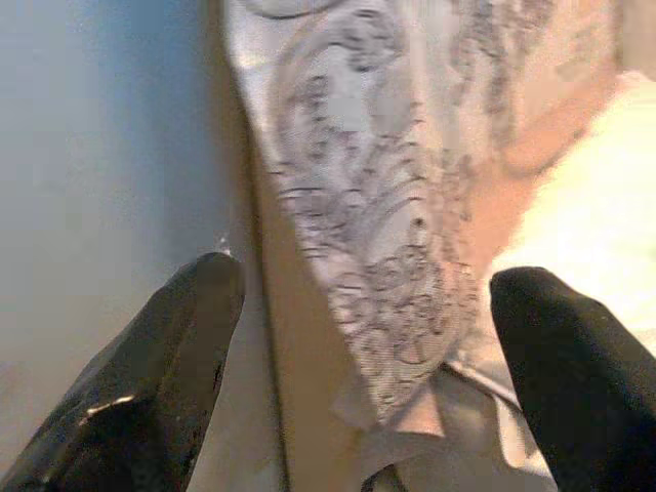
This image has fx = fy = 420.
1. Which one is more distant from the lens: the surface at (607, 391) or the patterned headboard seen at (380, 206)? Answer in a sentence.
From the camera's viewpoint, the farther of the surface at (607, 391) and the patterned headboard seen at (380, 206) is the patterned headboard seen at (380, 206).
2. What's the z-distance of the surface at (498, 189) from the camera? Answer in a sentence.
The surface at (498, 189) appears at a camera distance of 489 mm.
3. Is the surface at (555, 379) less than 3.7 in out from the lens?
yes
